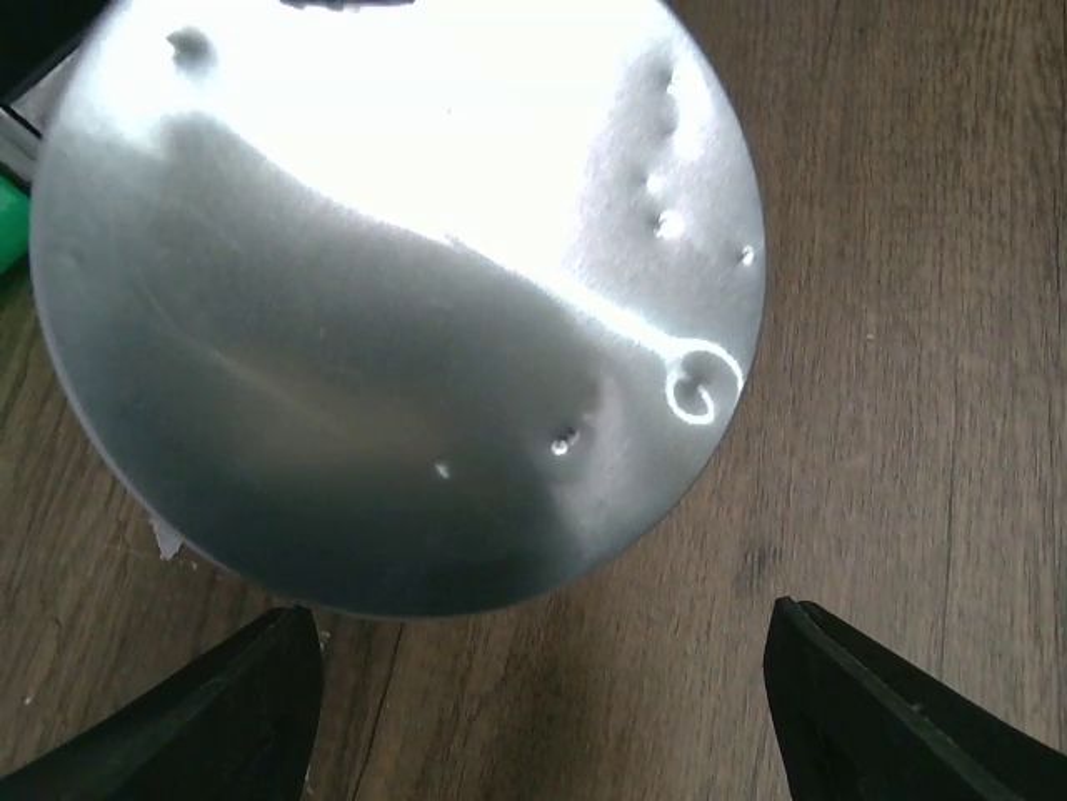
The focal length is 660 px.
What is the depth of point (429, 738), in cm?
17.1
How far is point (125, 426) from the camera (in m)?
0.070
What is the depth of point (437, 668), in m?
0.176
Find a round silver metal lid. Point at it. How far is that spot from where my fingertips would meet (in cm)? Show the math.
Where the fingertips would meet: pixel (544, 644), depth ~ 9.5 cm
Round silver metal lid: pixel (397, 279), depth ~ 7.3 cm
Forward = object depth - fingertip depth = 7.3 - 9.5 = -2.2 cm
Right of the fingertips ~ -1.6 cm
Down from the fingertips ~ -4.9 cm
Total distance = sqrt(forward**2 + right**2 + down**2) = sqrt((-2.2)**2 + (-1.6)**2 + (-4.9)**2) = 5.6 cm
